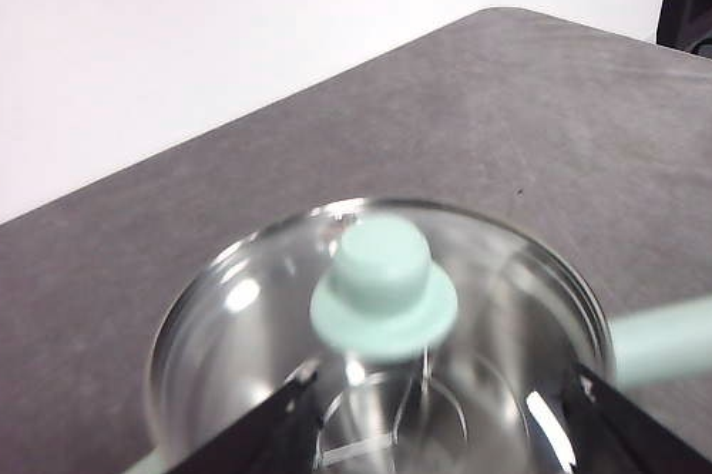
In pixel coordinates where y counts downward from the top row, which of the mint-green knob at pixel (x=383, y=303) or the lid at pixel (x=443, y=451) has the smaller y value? the mint-green knob
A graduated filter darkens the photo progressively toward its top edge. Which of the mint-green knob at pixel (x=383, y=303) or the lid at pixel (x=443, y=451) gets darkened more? the mint-green knob
